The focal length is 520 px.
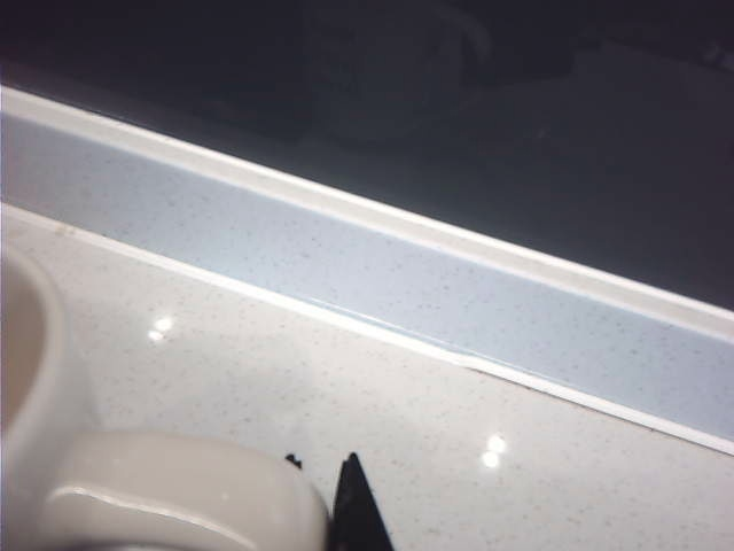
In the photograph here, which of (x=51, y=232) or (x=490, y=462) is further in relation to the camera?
(x=51, y=232)

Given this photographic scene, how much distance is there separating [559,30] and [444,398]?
139mm

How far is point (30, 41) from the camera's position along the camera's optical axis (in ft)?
0.71

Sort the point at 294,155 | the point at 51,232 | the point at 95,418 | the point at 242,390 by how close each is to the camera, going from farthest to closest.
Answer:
the point at 51,232
the point at 294,155
the point at 242,390
the point at 95,418

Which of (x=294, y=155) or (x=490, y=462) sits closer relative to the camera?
(x=490, y=462)

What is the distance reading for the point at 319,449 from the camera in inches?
7.25

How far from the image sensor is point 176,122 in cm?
22.2

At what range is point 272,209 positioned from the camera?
0.696 ft

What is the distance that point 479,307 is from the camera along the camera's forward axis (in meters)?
0.21

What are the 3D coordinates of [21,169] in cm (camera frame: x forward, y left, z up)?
(23.3, 15.7, 4.7)

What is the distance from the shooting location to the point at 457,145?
199mm

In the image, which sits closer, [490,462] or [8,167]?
[490,462]

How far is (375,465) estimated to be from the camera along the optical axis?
0.601ft

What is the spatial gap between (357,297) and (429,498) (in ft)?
0.28

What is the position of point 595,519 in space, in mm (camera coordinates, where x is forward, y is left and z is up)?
(182, -77, -85)

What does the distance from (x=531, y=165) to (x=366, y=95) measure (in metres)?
0.07

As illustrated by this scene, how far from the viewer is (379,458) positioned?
0.608ft

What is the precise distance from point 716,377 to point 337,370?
147 mm

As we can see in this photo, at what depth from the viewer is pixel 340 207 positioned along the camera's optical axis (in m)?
0.21

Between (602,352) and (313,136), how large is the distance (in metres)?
0.14

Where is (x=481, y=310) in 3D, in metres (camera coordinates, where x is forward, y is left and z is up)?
(0.213, -0.044, -0.015)

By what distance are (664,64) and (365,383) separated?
0.15 meters

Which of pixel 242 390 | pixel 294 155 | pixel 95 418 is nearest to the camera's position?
pixel 95 418
